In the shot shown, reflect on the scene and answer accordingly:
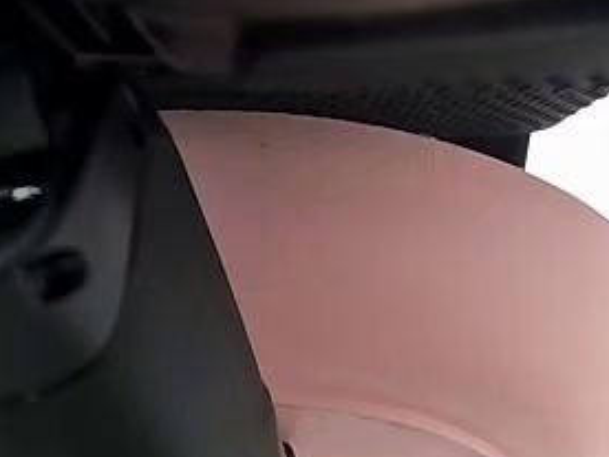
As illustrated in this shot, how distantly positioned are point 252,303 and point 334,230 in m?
0.01

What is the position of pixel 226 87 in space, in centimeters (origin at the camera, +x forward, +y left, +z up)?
(7.1, 0.8, 1.4)

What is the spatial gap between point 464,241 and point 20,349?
5.2 cm

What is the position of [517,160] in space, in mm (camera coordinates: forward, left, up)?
(102, -32, 10)

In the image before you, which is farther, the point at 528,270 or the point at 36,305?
the point at 528,270

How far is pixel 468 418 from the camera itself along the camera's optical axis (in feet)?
0.29

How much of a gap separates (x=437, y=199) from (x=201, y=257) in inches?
1.23

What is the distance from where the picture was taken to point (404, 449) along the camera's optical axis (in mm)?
110

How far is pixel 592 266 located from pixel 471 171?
0.076ft

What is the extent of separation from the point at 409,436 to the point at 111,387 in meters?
0.07

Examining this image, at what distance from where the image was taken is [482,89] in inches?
2.76

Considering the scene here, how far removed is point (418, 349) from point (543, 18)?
0.04m

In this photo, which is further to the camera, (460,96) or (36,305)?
(460,96)

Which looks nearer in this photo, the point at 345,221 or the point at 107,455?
the point at 107,455

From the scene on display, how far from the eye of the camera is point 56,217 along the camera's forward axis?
0.05 m

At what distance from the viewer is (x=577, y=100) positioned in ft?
0.24

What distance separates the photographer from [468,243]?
3.23 inches

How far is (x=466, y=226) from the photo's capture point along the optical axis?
82 mm

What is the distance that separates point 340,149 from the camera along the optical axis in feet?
0.26

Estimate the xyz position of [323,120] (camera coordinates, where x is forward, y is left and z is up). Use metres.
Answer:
(0.080, -0.002, 0.012)

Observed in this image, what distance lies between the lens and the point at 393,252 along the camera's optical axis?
3.20 inches
